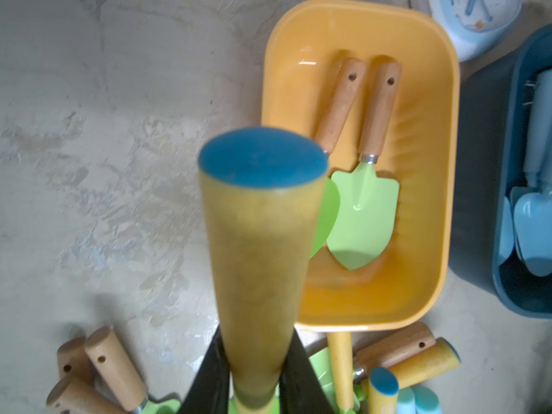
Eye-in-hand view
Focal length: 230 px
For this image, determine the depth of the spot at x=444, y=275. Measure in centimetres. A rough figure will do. 20
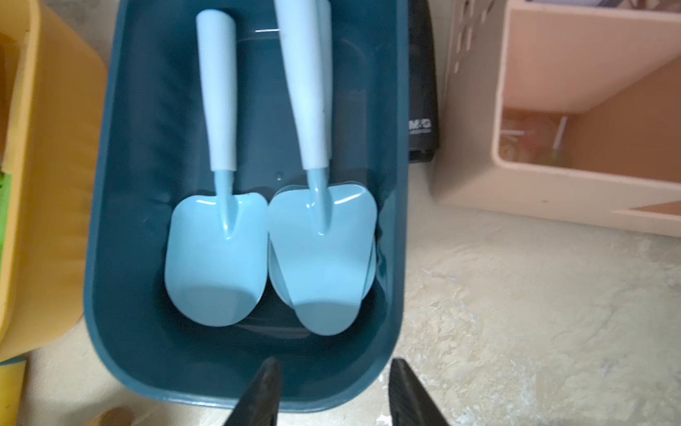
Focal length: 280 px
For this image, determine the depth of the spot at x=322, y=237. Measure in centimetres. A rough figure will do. 18
